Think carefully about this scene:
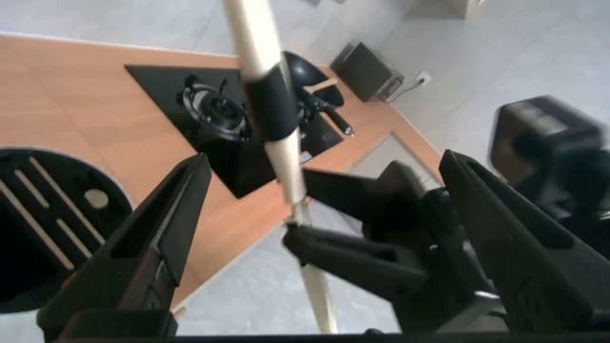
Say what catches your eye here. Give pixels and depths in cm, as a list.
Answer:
- black stove burner (224,109): 81.9 cm
- holder (48,219): 22.2 cm

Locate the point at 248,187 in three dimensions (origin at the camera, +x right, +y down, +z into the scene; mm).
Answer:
(-125, 26, 706)

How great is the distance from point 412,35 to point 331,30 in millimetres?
543

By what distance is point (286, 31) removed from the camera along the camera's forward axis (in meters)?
1.20

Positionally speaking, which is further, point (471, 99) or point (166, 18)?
point (471, 99)

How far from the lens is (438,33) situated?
5.247ft

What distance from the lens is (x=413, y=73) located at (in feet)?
5.64

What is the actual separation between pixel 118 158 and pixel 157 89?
0.834 ft

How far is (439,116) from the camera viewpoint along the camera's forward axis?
167.0 centimetres

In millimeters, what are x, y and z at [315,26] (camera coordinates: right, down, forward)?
(54, -635, 1313)

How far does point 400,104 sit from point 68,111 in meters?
1.60

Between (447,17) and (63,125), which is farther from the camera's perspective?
(447,17)

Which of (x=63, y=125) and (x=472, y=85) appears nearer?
(x=63, y=125)

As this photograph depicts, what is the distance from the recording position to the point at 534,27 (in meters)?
1.38

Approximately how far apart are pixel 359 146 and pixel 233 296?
828 mm

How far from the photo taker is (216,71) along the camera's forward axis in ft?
3.12

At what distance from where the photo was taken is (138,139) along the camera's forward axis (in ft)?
1.93

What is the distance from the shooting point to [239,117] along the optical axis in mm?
845
